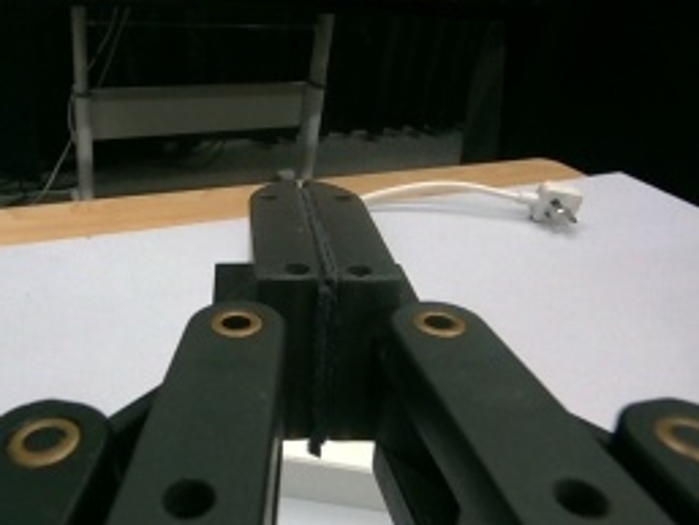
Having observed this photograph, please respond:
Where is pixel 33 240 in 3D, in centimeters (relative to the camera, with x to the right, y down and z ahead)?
(-24.6, -1.7, 43.0)

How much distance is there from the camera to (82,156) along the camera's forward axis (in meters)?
1.664

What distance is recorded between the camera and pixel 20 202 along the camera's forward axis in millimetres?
1750

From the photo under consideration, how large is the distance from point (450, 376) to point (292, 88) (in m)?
2.042

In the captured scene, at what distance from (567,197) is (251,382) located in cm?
53.6

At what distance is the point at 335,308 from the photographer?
87 mm

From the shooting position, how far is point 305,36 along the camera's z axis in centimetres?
214.2

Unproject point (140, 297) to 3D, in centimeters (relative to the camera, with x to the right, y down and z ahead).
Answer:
(-13.6, 2.3, 36.8)

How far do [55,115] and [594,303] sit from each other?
6.053ft

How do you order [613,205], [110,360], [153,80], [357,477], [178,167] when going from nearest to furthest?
[357,477] → [110,360] → [613,205] → [153,80] → [178,167]

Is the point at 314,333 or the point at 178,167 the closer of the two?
the point at 314,333

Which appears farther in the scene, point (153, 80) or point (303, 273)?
point (153, 80)

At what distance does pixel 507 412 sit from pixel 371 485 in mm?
211

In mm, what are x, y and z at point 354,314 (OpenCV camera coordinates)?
(0, 8, 88)

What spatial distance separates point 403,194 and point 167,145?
6.179 feet

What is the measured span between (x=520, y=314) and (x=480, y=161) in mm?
1257

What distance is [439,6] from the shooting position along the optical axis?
4.401ft

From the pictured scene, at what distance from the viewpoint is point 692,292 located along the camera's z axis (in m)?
0.506

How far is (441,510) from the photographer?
7.5 centimetres

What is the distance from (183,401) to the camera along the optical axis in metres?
0.062

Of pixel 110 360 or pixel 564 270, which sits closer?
pixel 110 360

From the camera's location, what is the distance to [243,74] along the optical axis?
2111mm

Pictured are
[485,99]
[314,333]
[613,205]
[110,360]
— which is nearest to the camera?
[314,333]
